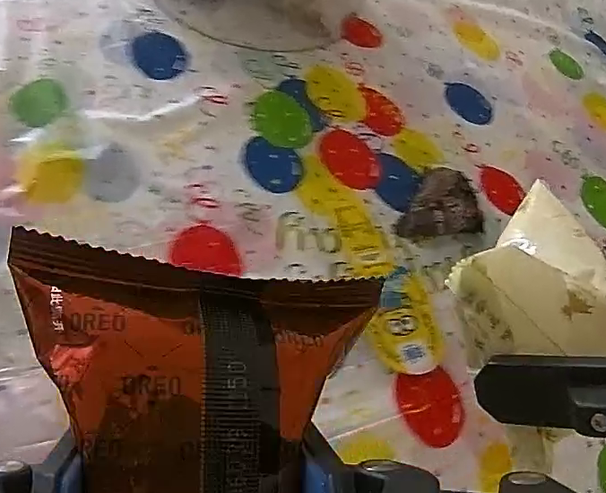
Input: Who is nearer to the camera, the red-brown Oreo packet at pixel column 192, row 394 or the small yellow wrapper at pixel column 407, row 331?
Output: Pretty sure it's the red-brown Oreo packet.
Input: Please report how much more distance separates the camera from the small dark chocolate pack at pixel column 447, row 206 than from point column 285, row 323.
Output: About 27.8cm.
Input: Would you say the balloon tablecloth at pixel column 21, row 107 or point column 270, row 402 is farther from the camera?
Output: It's the balloon tablecloth at pixel column 21, row 107.
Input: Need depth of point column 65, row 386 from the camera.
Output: Estimated at 12.5cm.
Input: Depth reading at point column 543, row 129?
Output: That's 54.8cm.
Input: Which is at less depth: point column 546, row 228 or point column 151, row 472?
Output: Should be point column 151, row 472.
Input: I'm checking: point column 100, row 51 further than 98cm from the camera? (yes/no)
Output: No.
